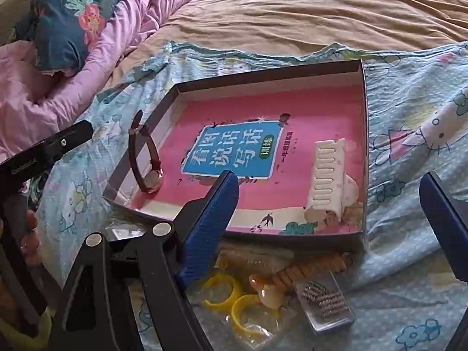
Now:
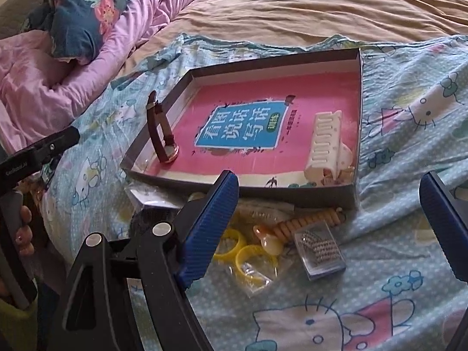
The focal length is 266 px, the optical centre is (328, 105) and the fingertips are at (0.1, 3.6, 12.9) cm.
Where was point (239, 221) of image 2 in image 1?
[233, 266]
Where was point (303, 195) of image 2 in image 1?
[304, 242]
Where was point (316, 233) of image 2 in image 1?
[321, 283]
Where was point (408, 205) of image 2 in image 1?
[424, 248]
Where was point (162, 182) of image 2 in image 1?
[146, 218]
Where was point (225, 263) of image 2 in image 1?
[221, 314]
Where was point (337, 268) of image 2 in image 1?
[345, 321]
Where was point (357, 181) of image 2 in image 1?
[364, 221]
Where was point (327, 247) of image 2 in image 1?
[334, 301]
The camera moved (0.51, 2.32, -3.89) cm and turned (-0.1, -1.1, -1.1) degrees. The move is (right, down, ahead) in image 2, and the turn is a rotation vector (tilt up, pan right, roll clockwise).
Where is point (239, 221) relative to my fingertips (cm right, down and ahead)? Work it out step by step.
Match in image 1: (233, 266)
Lens distortion: too large to triangulate
Depth ~ 21.4 cm
Right of the camera ~ -8.0 cm
Down from the camera ~ 10.4 cm
From the fingertips = (right, down, depth) - fingertips = (-8.0, 10.4, 21.4) - (0.1, 3.6, 12.9) = (-8.1, 6.8, 8.5) cm
Would closing now pinch that exact spot? no
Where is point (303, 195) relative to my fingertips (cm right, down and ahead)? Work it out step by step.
Match in image 1: (304, 242)
Lens distortion: too large to triangulate
Depth ~ 21.8 cm
Right of the camera ~ -2.2 cm
Down from the camera ~ 7.7 cm
From the fingertips = (right, down, depth) - fingertips = (-2.2, 7.7, 21.8) - (0.1, 3.6, 12.9) = (-2.3, 4.1, 8.9) cm
Would closing now pinch that exact spot? no
